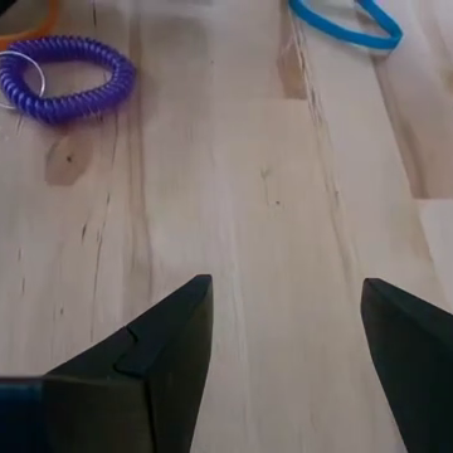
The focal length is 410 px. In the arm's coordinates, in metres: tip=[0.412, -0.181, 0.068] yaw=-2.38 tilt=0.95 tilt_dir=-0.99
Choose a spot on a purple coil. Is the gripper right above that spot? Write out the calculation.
Purple coil: at (66, 78)
Going straight down, the gripper lands at: (247, 349)
Gap right in the picture ≈ -0.086 m
Gap up in the picture ≈ 0.111 m
Picture right, in the arm's axes = (cos(yaw), sin(yaw)) = (cos(-2.38), sin(-2.38)) = (-0.724, -0.690)
Picture up, in the arm's axes = (-sin(yaw), cos(yaw)) = (0.690, -0.724)
Move = gap right × picture right + gap up × picture up = -0.086 × (-0.724, -0.690) + 0.111 × (0.690, -0.724) = (0.139, -0.021) m
Target = tip + move = (0.412, -0.181) + (0.139, -0.021) = (0.551, -0.202) m
Length of the move = √(0.139² + (-0.021)²) = 0.141 m
Lined up (within 0.02 m)? 0.141 ≥ 0.02, so no
